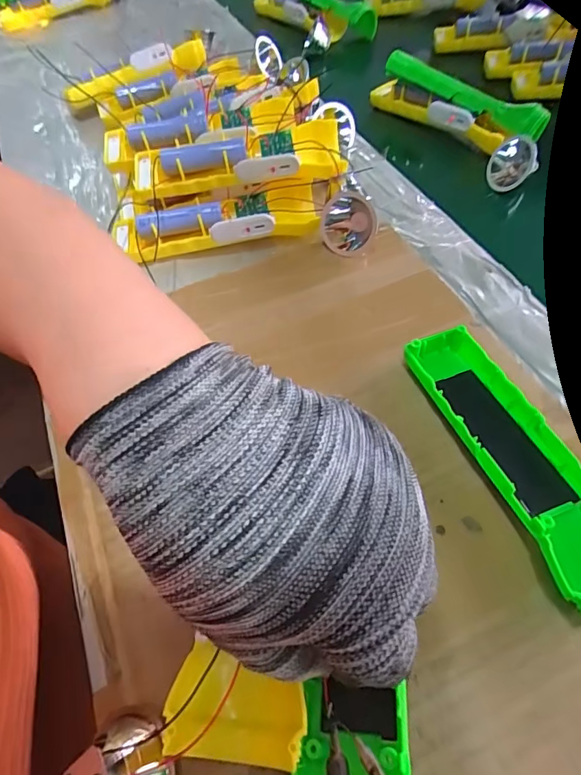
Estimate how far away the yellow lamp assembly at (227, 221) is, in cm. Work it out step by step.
Edges: (110, 231), (377, 218)
Actual span ≈ 20.4 cm
Span in the image = √((377 − 110)² + (231 − 218)²) = 267 px
Focal length ≈ 450 px
Depth = focal length × actual span / span in the image = 450 × 20.4 / 267 = 34.4 cm
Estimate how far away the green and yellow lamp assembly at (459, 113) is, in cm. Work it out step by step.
Edges: (369, 94), (538, 160)
Actual span ≈ 17.2 cm
Span in the image = √((538 − 369)² + (160 − 94)²) = 181 px
Depth = focal length × actual span / span in the image = 450 × 17.2 / 181 = 42.8 cm
